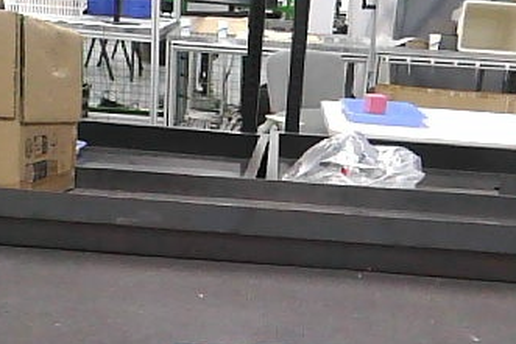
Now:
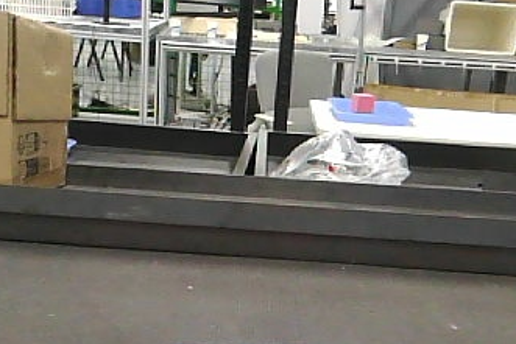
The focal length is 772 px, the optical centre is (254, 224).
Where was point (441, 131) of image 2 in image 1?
[456, 133]
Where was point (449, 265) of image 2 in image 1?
[468, 272]
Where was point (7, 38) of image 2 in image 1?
[14, 38]
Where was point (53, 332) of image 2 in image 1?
[60, 342]
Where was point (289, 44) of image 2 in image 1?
[301, 44]
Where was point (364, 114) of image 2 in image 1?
[376, 115]
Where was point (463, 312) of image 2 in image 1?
[484, 322]
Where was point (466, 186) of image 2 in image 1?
[482, 188]
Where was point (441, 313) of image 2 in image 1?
[461, 323]
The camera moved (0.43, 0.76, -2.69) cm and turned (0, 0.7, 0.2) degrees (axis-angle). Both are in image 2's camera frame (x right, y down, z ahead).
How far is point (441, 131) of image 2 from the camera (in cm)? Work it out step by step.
In image 1: (456, 133)
Lens distortion: small
With the camera's turn undone = (456, 133) rotated by (0, -0.7, -0.2) degrees = (446, 133)
Disparity in x = 446 - 441 = 5 px, too small to triangulate
Depth ≈ 219.4 cm
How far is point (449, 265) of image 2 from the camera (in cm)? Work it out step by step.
In image 1: (468, 272)
Lens distortion: small
With the camera's turn undone = (468, 272) rotated by (0, -0.7, -0.2) degrees = (458, 271)
Disparity in x = 458 - 449 = 9 px, too small to triangulate
Depth ≈ 101.3 cm
